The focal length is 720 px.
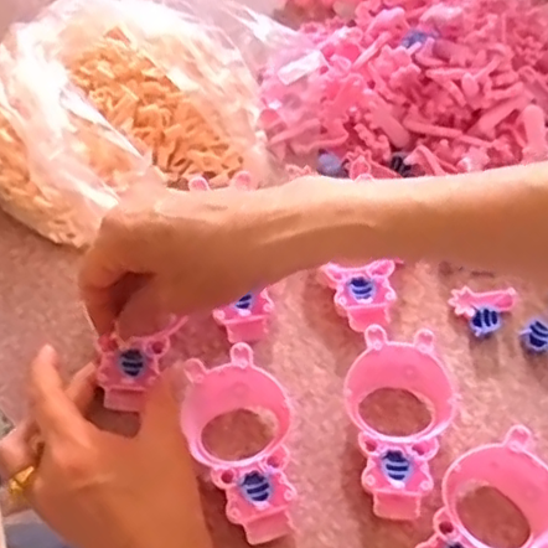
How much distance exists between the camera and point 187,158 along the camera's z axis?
510 mm

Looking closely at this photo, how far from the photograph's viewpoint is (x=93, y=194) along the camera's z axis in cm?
46.4

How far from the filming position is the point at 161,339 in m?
0.43

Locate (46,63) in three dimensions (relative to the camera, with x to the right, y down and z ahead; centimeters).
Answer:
(-14.7, -13.6, 47.4)

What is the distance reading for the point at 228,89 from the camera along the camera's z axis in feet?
1.64

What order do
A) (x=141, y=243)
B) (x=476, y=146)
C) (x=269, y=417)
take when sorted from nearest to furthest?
(x=141, y=243)
(x=269, y=417)
(x=476, y=146)

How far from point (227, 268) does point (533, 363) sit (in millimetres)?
212

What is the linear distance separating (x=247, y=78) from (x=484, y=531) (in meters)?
0.34

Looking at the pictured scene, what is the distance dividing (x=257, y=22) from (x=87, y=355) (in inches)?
9.48

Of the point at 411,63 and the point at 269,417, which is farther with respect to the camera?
the point at 411,63

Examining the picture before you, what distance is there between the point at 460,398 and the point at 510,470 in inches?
2.02

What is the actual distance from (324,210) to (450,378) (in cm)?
16.3

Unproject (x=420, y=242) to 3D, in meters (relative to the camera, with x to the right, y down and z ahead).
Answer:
(0.065, -0.014, 0.322)

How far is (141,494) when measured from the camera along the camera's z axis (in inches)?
13.43

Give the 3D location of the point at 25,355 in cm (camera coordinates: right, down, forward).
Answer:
(-15.0, 4.9, 43.6)

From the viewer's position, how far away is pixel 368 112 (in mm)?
506

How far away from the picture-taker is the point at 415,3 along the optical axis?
0.56m

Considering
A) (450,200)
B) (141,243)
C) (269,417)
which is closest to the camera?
(450,200)

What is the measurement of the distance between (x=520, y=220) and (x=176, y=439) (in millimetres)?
203

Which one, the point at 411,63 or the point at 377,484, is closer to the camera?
the point at 377,484

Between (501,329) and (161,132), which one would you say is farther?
(161,132)

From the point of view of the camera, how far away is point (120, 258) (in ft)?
1.17

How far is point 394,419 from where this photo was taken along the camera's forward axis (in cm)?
41.4
